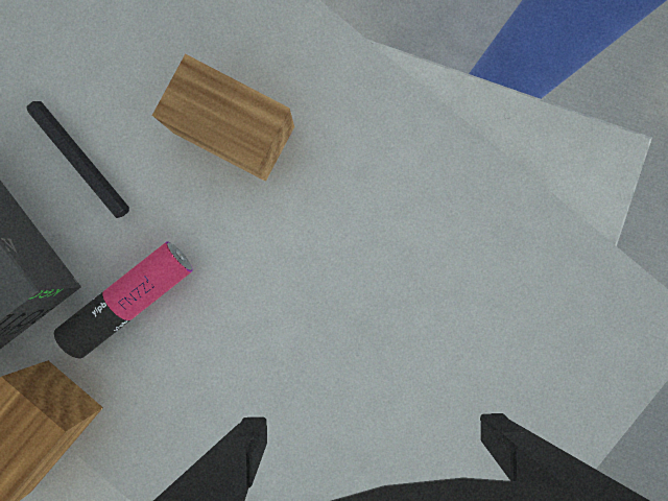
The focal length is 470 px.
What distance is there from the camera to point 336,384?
22.6 centimetres

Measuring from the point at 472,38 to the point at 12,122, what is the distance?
792mm

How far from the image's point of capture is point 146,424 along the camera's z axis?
0.225 m

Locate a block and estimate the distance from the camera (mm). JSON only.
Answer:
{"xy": [224, 117], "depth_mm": 202}

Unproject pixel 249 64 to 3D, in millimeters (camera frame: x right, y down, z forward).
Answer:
(-42, -92, 230)

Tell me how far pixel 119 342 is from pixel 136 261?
40mm

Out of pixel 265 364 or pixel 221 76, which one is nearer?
pixel 221 76

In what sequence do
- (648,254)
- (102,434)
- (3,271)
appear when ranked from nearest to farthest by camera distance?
(3,271) → (102,434) → (648,254)

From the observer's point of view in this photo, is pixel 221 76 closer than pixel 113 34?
Yes

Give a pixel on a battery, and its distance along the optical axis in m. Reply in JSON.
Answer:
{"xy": [122, 301], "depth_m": 0.209}

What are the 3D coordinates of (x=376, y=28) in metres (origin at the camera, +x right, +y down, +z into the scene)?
(0.083, -0.434, 0.911)

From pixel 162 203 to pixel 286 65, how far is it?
0.092 m

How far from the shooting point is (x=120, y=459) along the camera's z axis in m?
0.225

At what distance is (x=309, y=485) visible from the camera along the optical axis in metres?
0.225

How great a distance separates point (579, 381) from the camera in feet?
0.745

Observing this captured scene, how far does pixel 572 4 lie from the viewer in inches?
14.44

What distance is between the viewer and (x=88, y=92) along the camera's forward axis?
0.753 feet

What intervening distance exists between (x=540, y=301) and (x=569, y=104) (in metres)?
1.014

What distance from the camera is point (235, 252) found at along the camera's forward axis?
0.228m
